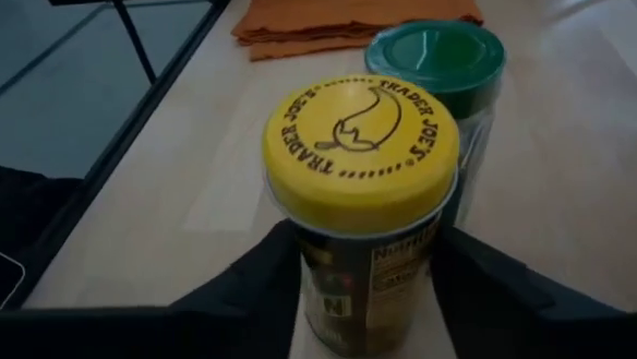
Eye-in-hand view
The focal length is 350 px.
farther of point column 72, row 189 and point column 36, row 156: point column 36, row 156
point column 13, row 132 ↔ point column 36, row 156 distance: 0.299 m
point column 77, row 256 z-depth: 0.214 m
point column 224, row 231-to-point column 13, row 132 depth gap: 1.478 m
